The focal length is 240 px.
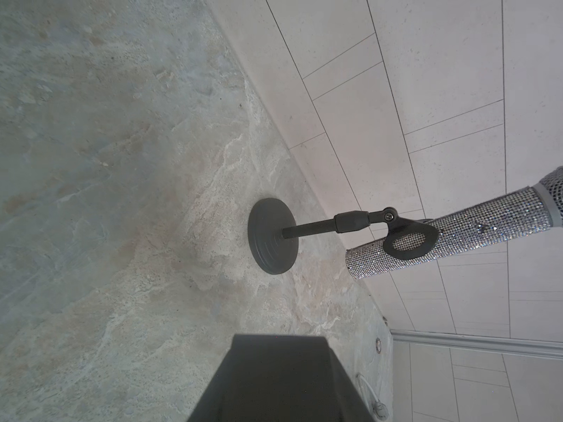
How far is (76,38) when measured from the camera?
0.664 ft

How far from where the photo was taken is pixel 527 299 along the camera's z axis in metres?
0.560

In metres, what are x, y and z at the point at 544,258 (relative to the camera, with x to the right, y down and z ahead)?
(0.535, 0.090, 0.479)

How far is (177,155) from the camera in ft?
0.848

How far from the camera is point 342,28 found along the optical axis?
1.190ft

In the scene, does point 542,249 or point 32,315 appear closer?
point 32,315

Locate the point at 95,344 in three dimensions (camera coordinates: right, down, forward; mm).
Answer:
(-141, 95, 174)

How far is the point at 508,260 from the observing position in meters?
0.511

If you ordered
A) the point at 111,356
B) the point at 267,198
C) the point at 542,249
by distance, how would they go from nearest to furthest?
1. the point at 111,356
2. the point at 267,198
3. the point at 542,249

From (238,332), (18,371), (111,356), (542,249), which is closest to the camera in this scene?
(18,371)

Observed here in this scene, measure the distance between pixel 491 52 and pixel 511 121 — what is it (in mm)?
107

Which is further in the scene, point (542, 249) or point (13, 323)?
point (542, 249)

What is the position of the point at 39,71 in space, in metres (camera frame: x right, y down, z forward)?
(-0.180, -0.097, 0.179)

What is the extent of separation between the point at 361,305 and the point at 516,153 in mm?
429

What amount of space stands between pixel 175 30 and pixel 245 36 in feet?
0.471

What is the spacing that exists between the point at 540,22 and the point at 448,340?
0.801 meters

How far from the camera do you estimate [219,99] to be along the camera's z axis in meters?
0.324

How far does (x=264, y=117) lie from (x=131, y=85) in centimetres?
20.9

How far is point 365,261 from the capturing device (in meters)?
0.284

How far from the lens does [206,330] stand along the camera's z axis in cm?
24.9

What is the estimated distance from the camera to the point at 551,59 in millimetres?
316

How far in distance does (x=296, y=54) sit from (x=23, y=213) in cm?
39.8

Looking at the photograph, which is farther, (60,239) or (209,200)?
(209,200)
